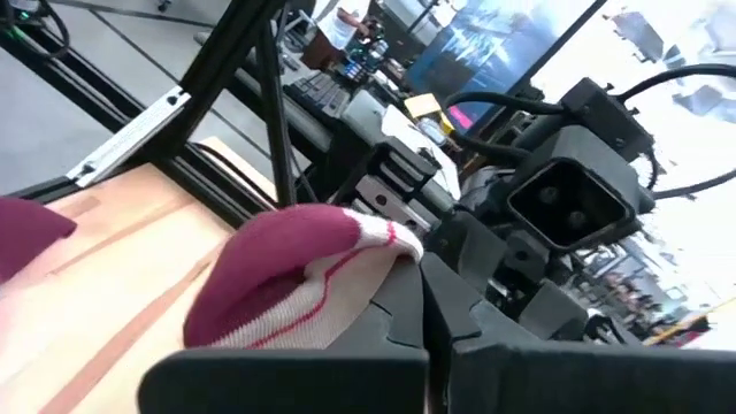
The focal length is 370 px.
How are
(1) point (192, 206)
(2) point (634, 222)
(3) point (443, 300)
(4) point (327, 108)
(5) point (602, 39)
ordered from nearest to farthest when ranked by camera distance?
1. (3) point (443, 300)
2. (2) point (634, 222)
3. (1) point (192, 206)
4. (4) point (327, 108)
5. (5) point (602, 39)

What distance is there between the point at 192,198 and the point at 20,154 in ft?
4.242

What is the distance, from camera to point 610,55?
3.408 meters

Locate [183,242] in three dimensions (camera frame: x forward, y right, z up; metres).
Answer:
(0.420, -0.215, -0.038)

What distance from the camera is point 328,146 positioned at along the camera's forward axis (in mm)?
845

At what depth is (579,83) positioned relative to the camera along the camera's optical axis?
0.232 metres

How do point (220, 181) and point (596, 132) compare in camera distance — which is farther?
point (220, 181)

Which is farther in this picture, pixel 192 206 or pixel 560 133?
pixel 192 206

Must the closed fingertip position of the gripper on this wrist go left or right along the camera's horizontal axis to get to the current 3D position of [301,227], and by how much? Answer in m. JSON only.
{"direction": "left", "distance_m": 0.029}

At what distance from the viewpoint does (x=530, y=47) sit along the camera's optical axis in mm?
739

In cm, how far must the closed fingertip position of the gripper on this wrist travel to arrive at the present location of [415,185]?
11.5

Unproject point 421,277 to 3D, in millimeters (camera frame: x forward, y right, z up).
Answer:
(90, 12, -17)

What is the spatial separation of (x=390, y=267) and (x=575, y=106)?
0.192 m

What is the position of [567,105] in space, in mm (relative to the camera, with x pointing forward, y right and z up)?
(230, 121, 64)

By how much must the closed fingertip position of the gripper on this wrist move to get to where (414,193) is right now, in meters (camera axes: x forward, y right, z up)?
(0.109, 0.013, 0.027)

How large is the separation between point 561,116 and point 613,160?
2.11 inches

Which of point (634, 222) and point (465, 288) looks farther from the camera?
point (634, 222)

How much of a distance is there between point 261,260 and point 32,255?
28.9 cm

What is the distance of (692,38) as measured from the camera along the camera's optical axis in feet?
10.027

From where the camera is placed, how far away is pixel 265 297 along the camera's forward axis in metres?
0.096

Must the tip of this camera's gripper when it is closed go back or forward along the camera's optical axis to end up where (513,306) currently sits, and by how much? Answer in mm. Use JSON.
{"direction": "forward", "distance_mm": 80}

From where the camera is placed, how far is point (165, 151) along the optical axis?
0.472m

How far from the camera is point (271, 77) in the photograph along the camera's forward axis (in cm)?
43.1

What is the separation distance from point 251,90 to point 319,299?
2.527 feet

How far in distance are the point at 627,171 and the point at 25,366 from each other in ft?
1.266

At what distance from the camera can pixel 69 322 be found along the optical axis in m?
0.280

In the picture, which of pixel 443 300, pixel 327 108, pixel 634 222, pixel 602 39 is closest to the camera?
pixel 443 300
